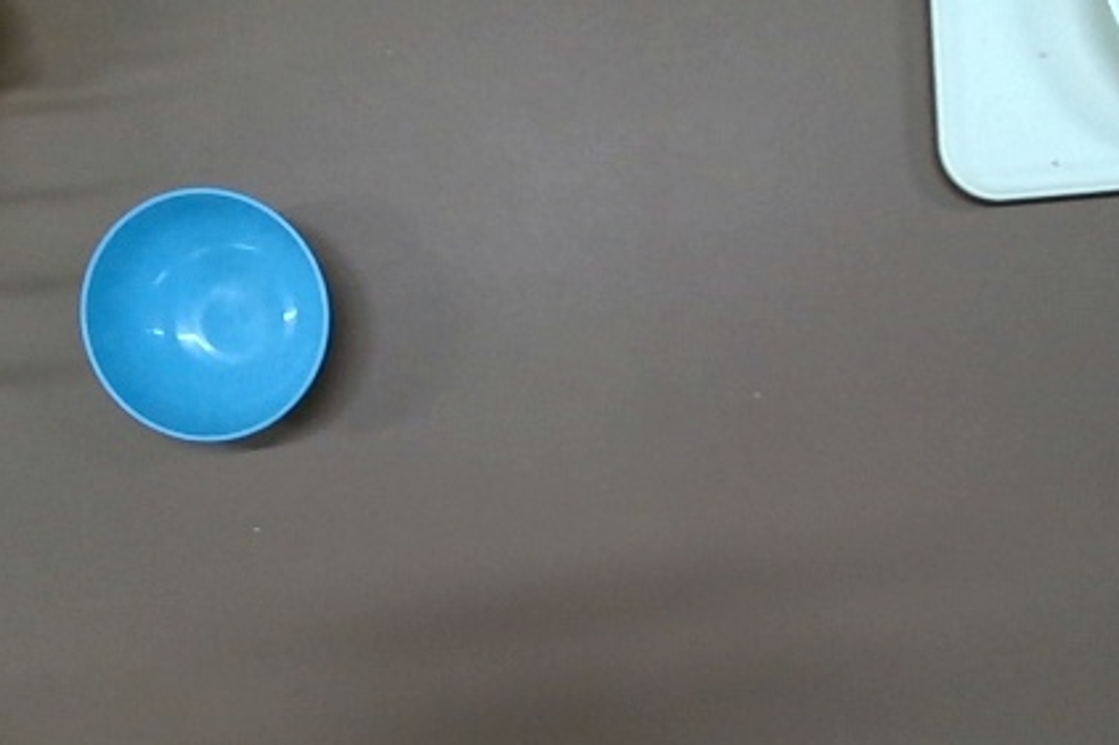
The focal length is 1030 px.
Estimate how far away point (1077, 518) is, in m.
0.588
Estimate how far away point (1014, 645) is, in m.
0.595
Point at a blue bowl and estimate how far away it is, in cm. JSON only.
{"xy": [205, 314], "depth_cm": 58.5}
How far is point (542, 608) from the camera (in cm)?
60.3
